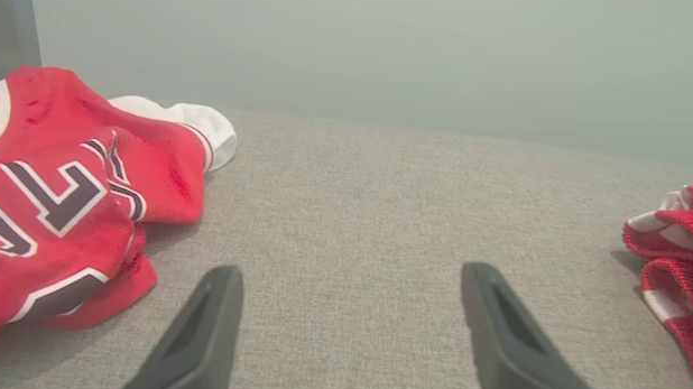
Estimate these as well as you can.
between the point at (543, 386) and the point at (222, 124) which is further from camera The point at (222, 124)
Is the point at (677, 188) set back farther from the camera than the point at (85, 376)? Write 1 for yes and 0 for no. 1
Check: the point at (127, 76) nearer than 60 inches to camera? Write 1 for yes and 0 for no. 1
What distance is there between the point at (416, 279) and the point at (127, 76) in inches? 23.8 inches
